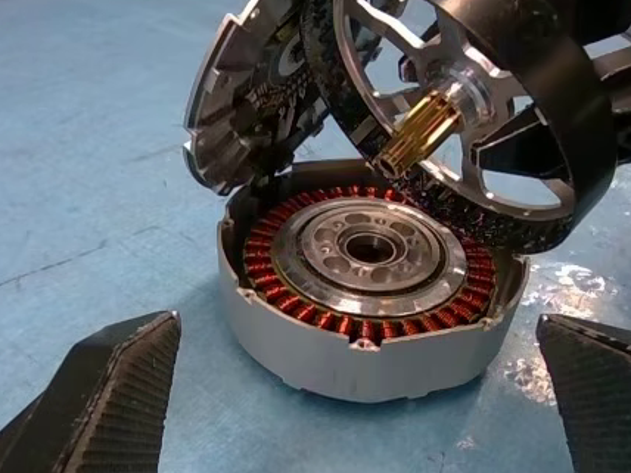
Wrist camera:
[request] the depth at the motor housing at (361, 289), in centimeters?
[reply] Approx. 16.3 cm.
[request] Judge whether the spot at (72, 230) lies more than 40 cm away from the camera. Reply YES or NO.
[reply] NO.
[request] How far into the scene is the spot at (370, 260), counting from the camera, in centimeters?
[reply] Approx. 18.0 cm.
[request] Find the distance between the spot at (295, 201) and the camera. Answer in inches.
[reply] Approx. 8.0 in.
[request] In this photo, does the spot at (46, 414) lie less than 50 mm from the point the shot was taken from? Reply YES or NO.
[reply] NO.
